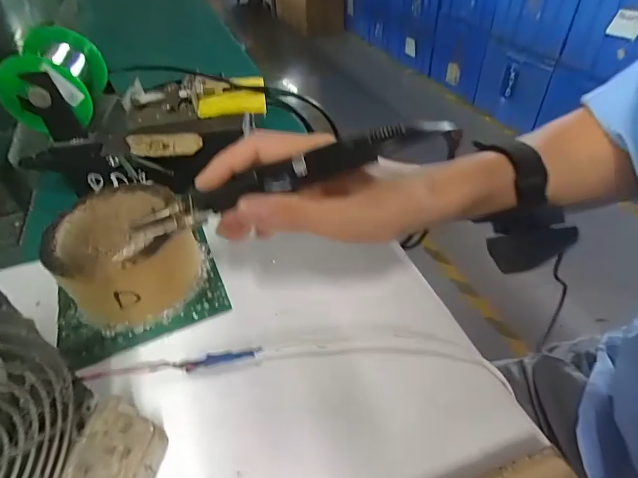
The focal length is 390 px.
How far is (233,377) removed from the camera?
0.253 metres

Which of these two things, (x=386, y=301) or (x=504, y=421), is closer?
(x=504, y=421)

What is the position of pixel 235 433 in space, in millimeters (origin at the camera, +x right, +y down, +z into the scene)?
(-50, 117, 233)

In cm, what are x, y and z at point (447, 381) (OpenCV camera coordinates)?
(8.0, 8.9, 24.2)

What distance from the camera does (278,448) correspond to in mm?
226

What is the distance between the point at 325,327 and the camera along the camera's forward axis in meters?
0.274

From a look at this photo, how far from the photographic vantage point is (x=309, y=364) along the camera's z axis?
10.09 inches

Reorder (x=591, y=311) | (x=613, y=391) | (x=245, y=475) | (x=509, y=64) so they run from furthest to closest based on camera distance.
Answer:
(x=509, y=64) > (x=591, y=311) > (x=613, y=391) > (x=245, y=475)

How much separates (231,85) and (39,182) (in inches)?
9.51

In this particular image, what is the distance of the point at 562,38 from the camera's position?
167.6cm

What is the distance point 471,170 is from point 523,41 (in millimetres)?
2082

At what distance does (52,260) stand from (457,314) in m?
1.189

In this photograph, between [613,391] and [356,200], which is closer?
[356,200]

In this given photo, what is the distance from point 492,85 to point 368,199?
2.250 metres

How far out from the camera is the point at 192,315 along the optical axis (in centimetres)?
28.8

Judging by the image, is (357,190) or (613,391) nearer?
(357,190)

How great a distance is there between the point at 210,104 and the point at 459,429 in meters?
0.337

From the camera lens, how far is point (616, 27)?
142.0cm

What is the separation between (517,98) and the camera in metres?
2.013

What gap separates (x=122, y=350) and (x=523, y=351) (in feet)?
3.918

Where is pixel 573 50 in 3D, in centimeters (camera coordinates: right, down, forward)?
(104.8, -77.6, 159.7)

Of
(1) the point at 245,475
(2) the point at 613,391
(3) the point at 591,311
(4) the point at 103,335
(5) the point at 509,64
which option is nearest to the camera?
(1) the point at 245,475

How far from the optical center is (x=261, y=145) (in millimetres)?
233
